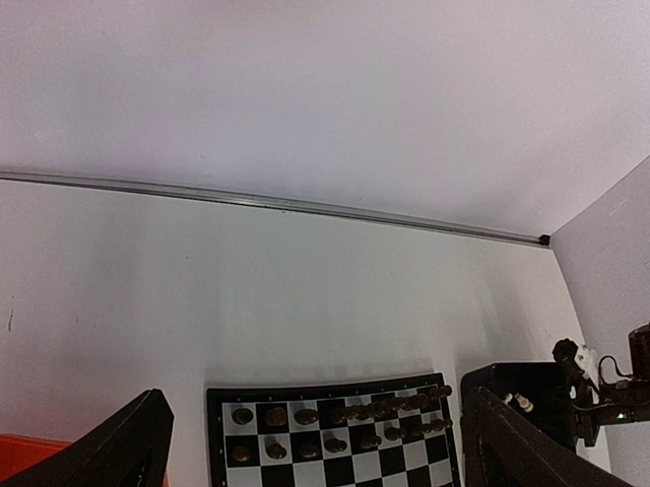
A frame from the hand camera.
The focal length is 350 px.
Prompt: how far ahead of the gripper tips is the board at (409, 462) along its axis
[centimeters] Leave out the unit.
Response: 12.2

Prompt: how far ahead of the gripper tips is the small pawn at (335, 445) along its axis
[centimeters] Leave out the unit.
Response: 11.8

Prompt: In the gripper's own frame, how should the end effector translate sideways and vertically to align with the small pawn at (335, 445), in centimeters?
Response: 1.9 to the right, 21.9 down

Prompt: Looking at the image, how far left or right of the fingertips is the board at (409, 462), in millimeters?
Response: 104 to the right

